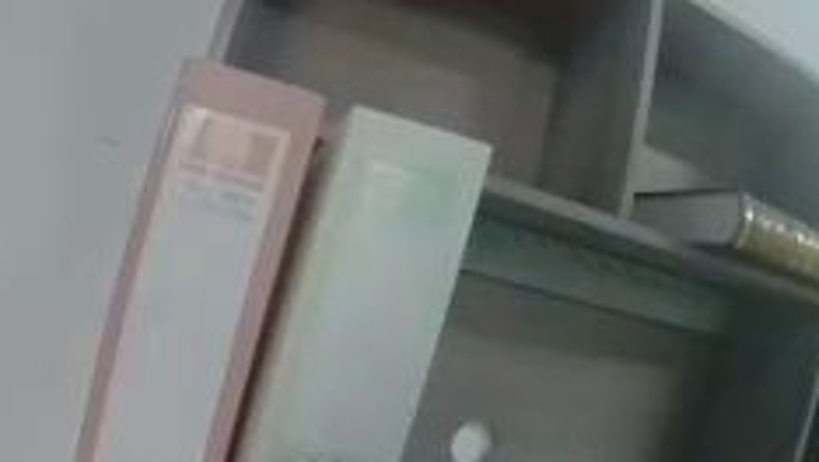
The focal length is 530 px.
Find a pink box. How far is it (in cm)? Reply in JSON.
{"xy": [201, 260], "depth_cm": 18.9}
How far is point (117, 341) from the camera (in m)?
0.188
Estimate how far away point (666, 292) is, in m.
0.510
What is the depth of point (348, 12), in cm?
46.0
